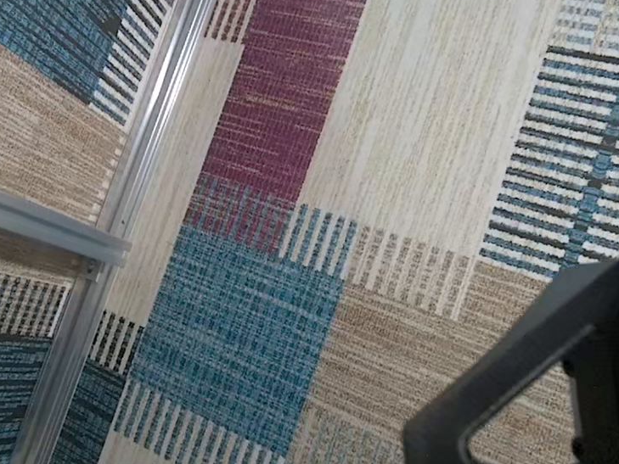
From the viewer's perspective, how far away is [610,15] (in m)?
0.604

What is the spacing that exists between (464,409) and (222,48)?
2.203 ft

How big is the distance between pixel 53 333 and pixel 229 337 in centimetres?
22.3

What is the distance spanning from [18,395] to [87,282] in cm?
14.9

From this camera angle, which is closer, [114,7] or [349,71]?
[114,7]

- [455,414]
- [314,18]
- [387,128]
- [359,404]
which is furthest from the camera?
[314,18]

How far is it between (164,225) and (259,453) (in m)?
0.280

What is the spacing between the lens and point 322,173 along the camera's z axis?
65.5 cm

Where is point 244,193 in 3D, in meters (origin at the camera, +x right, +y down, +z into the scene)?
(-0.082, -0.041, 0.676)

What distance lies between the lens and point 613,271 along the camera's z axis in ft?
0.469

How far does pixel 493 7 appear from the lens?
0.638 m

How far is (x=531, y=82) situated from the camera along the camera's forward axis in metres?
0.612

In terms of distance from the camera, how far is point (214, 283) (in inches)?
26.18

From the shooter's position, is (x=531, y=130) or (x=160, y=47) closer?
(x=531, y=130)

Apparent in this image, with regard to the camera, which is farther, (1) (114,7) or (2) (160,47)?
(2) (160,47)

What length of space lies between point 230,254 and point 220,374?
13.1 cm

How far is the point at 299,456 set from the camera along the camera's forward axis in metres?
0.601

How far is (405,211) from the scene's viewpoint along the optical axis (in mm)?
621

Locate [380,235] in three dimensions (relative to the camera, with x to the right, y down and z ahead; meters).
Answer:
(0.072, 0.005, 0.623)

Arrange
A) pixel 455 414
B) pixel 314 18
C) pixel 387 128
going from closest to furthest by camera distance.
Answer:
pixel 455 414
pixel 387 128
pixel 314 18

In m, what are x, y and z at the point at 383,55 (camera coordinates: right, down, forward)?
(0.078, -0.184, 0.663)

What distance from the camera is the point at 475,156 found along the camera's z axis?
612 mm

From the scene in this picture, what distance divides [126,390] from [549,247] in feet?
1.618
